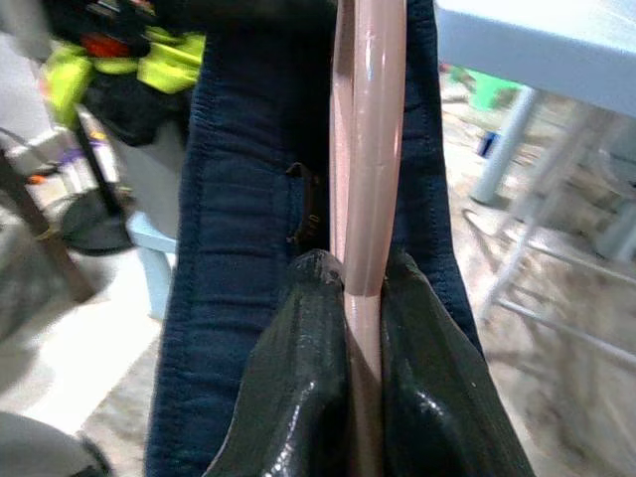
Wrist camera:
Prompt: Could you estimate how far point 34,214 is from the camera?
A) 0.813 m
B) 1.707 m
C) 0.388 m
Response: A) 0.813 m

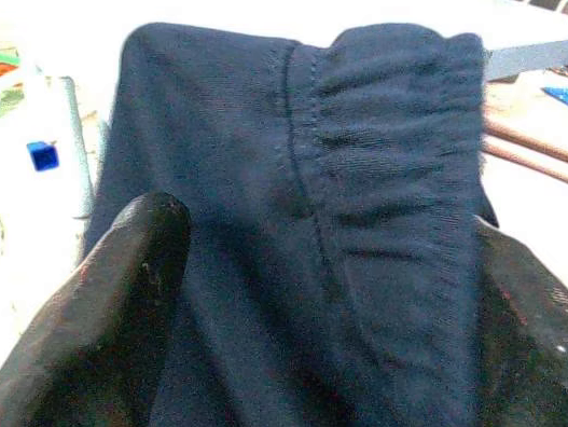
Prompt: Could you estimate how far point 355,409 is from the camera?
A) 0.088 m
B) 0.183 m
Response: A) 0.088 m

